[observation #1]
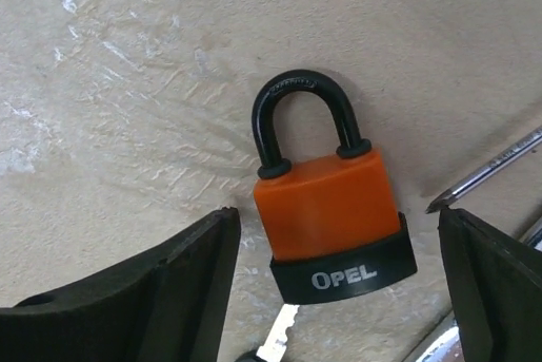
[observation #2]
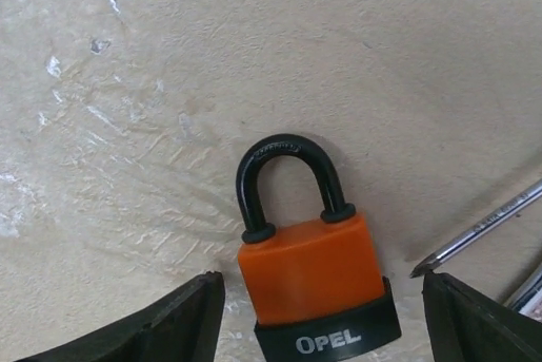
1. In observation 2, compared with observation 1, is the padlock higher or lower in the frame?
lower
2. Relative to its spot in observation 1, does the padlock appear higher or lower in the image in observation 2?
lower
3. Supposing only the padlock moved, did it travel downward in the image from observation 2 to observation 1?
no
